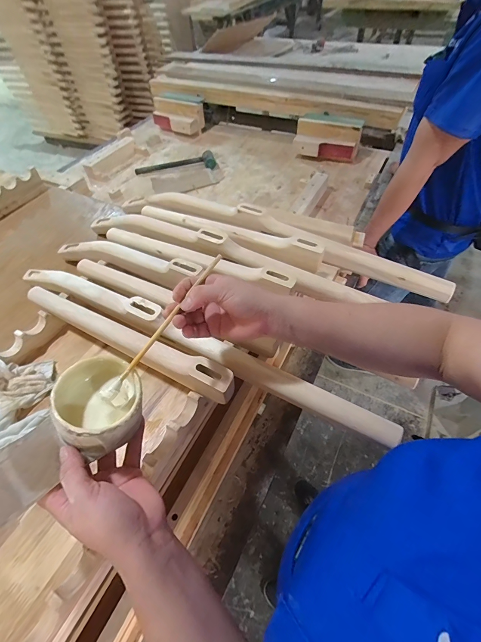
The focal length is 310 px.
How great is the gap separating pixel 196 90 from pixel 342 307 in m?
1.576

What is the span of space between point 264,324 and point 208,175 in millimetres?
1076

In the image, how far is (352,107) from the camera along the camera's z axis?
1247 mm

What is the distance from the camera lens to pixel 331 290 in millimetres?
521

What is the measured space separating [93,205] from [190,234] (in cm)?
46.0

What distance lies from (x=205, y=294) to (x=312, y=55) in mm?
2514

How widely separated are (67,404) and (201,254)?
35.9cm

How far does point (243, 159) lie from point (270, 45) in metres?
1.569

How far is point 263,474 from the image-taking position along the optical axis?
592mm

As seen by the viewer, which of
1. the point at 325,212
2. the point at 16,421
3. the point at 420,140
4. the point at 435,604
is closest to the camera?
the point at 435,604

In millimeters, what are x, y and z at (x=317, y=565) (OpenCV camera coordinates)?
(62, 196, 247)

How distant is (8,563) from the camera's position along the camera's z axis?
37.2cm

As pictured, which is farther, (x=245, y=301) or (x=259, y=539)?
(x=259, y=539)

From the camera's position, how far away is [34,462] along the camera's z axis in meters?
0.285

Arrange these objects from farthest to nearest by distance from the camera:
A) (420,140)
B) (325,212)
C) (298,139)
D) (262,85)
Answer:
(262,85)
(298,139)
(325,212)
(420,140)

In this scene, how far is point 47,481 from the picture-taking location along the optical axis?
277 mm

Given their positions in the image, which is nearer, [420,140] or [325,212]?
[420,140]

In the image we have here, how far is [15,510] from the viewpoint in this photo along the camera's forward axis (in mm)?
255

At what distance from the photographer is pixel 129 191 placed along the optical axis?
1186 millimetres

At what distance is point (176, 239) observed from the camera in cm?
62.0

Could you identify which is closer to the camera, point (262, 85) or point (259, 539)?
point (259, 539)

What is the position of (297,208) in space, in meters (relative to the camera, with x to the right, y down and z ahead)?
(0.189, -0.372, 1.023)

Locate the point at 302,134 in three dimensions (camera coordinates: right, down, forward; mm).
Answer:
(260, -786, 1297)
